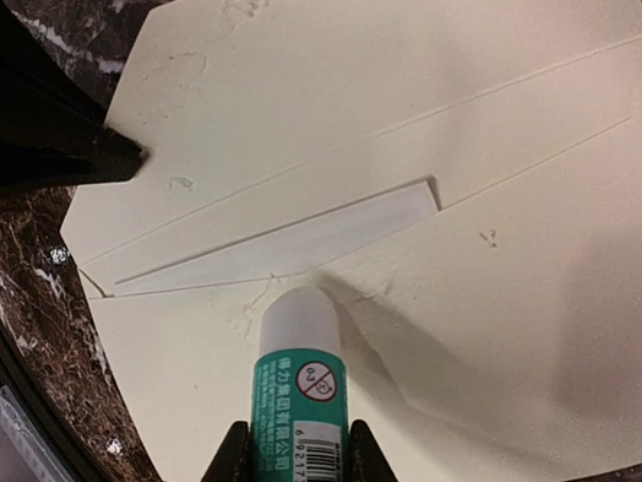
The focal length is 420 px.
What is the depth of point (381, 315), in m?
0.111
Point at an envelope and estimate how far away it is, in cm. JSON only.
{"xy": [440, 139], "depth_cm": 9.7}
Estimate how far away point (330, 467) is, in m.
0.071
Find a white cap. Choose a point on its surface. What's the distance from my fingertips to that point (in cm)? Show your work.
Where the fingertips would meet: pixel (298, 438), depth ≈ 9.4 cm
White cap: pixel (302, 321), depth ≈ 10.0 cm
Ahead = object depth - fingertip depth = 10.0 - 9.4 = 0.6 cm
Right of the fingertips ≈ 0.1 cm
Down from the fingertips ≈ -2.9 cm
Distance = sqrt(ahead^2 + right^2 + down^2) = sqrt(0.6^2 + 0.1^2 + (-2.9)^2) = 3.0 cm
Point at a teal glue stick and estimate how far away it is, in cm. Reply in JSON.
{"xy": [299, 402], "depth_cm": 8.4}
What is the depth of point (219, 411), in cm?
14.3
